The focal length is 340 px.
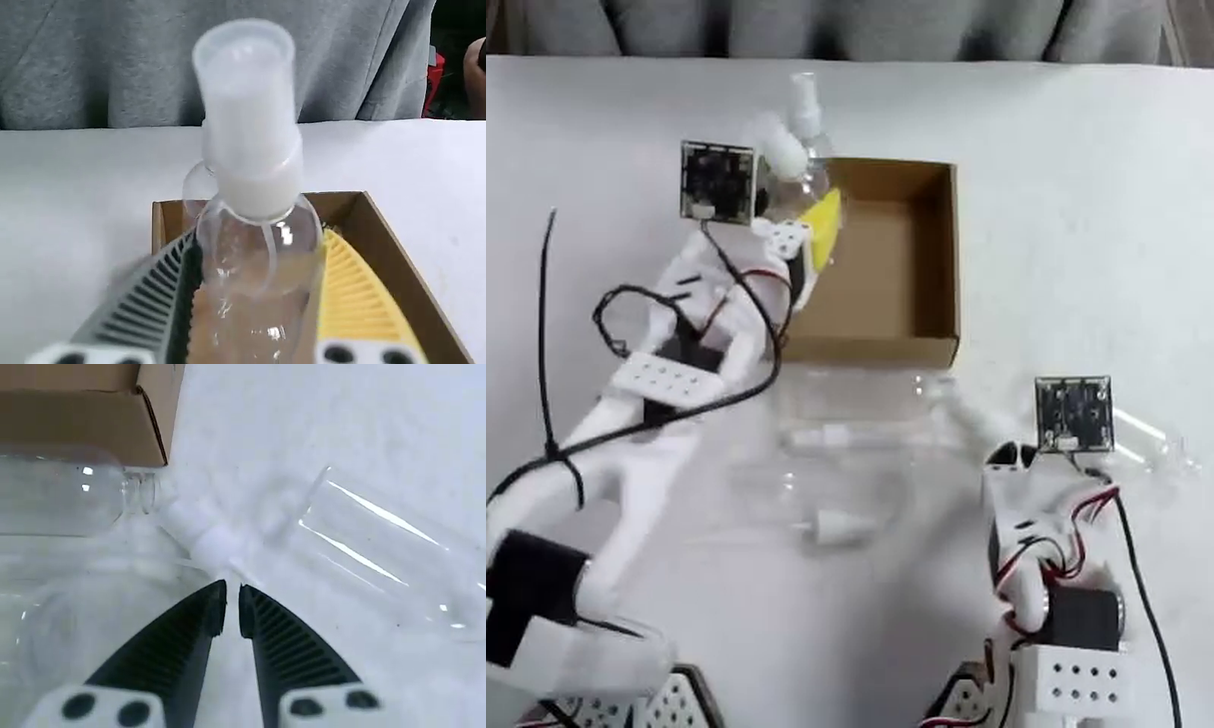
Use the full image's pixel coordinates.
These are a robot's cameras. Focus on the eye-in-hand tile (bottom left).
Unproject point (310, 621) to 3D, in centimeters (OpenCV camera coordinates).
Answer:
(3.1, 3.8, 17.4)

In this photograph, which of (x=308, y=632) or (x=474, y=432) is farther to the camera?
(x=474, y=432)

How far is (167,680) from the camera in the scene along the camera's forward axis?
0.085 metres

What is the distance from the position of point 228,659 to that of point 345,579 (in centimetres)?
7.3

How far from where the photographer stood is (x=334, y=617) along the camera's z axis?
0.576ft

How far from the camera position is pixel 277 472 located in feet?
0.647

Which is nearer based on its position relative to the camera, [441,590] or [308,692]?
[308,692]

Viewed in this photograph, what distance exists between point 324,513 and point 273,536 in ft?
0.108

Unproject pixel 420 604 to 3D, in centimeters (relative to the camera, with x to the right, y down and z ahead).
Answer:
(9.1, 3.1, 18.3)

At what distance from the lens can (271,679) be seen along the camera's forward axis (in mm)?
90

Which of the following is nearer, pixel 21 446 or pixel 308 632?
pixel 308 632

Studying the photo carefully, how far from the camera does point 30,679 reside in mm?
151

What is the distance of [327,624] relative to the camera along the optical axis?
0.571ft

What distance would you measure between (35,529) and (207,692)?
0.117 metres

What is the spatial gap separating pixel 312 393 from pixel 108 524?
0.487 feet

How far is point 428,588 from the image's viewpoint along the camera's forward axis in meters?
0.186

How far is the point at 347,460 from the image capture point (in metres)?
0.205

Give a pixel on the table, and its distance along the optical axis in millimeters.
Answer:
(304, 425), 211 millimeters
